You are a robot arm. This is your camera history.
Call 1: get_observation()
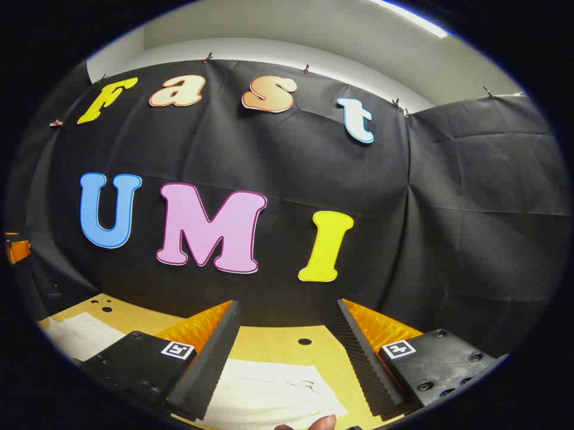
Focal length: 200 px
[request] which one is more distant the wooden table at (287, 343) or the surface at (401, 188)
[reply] surface at (401, 188)
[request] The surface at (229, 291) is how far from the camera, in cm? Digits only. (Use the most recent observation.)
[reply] 77.0
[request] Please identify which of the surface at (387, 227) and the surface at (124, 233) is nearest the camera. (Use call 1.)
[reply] surface at (124, 233)
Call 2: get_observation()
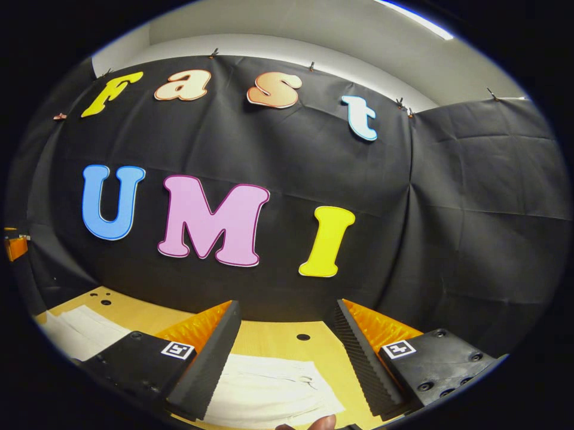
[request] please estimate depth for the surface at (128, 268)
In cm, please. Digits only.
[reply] 60.9
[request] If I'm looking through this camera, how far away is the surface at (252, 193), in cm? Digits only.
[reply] 79.9
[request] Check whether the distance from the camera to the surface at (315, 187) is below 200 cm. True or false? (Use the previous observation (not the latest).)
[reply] true
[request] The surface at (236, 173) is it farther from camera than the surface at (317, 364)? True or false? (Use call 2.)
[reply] true
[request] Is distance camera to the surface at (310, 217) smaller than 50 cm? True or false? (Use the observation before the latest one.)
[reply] false
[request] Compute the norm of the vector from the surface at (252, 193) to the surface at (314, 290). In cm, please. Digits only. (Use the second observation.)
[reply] 61.4
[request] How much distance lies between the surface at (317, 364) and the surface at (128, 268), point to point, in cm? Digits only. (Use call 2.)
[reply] 87.6
